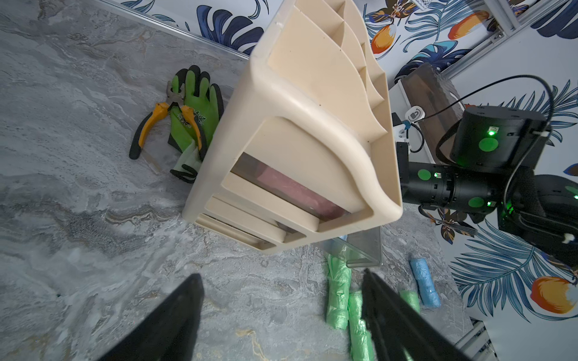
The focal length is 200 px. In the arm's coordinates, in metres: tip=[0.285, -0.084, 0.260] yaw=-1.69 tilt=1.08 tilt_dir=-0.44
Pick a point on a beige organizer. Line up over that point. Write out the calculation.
Beige organizer: at (306, 128)
Spot straight below the gripper: (193, 292)
Error right in the image: about -0.001 m
Error up in the image: about 0.071 m
Image right, in the arm's axes = (cos(yaw), sin(yaw)) = (cos(-1.69), sin(-1.69)) = (-0.119, -0.993)
Image up, in the arm's axes = (-sin(yaw), cos(yaw)) = (0.993, -0.119)
Move = error right * image right + error up * image up = -0.001 * (-0.119, -0.993) + 0.071 * (0.993, -0.119) = (0.071, -0.007) m
New position = tip + move = (0.285, -0.084) + (0.071, -0.007) = (0.356, -0.091) m
Distance to move = sqrt(0.071^2 + (-0.007)^2) = 0.071 m
Already lined up (within 0.02 m)? 0.071 >= 0.02, so no
